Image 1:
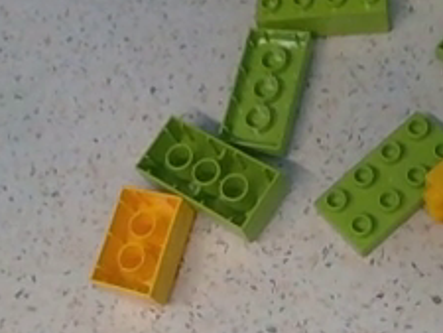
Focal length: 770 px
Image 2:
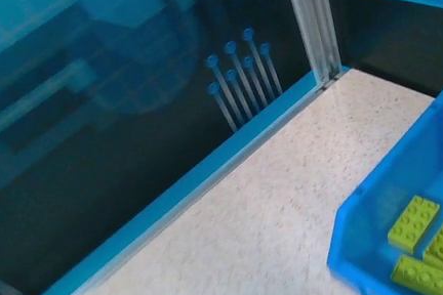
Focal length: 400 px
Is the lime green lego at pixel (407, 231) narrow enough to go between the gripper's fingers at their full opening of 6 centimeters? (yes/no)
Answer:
yes
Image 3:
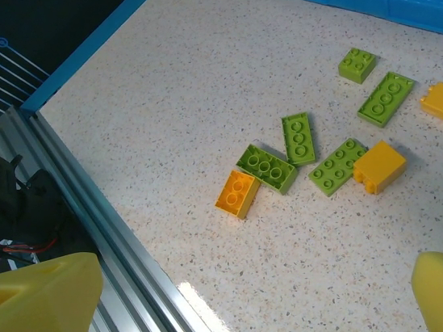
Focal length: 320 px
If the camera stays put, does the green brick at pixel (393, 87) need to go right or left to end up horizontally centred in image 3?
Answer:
left
